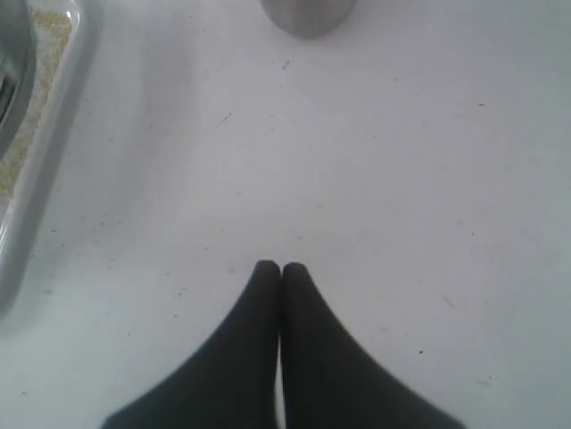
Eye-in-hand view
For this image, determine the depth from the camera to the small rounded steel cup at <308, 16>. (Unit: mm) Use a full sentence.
Along the camera's viewing axis, the small rounded steel cup at <308, 16> is 316 millimetres out.
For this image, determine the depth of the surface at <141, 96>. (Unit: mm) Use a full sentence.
Along the camera's viewing axis, the surface at <141, 96> is 326 millimetres out.
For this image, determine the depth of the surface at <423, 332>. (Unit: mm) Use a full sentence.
Along the camera's viewing axis, the surface at <423, 332> is 261 millimetres out.
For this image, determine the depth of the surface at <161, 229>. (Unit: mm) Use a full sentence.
Along the camera's viewing axis, the surface at <161, 229> is 296 millimetres out.
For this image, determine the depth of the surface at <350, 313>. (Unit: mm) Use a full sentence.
Along the camera's viewing axis, the surface at <350, 313> is 268 millimetres out.
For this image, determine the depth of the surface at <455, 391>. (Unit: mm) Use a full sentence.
Along the camera's viewing axis, the surface at <455, 391> is 250 millimetres out.
